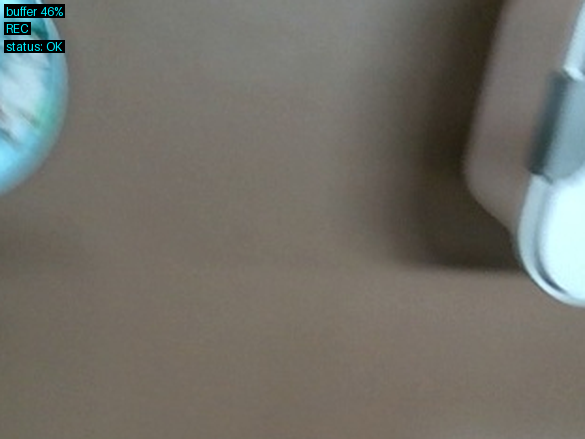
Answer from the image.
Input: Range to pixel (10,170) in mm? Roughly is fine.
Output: 512 millimeters
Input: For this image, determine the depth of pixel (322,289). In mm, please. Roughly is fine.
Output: 626 millimeters
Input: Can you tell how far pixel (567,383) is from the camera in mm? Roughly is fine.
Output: 738 millimeters
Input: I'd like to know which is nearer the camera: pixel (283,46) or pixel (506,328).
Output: pixel (283,46)
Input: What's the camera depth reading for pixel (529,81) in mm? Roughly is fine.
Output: 501 millimeters
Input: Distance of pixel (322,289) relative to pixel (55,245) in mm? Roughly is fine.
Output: 224 millimeters
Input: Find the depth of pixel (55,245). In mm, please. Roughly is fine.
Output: 552 millimeters
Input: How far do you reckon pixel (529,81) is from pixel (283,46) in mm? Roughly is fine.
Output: 176 millimeters
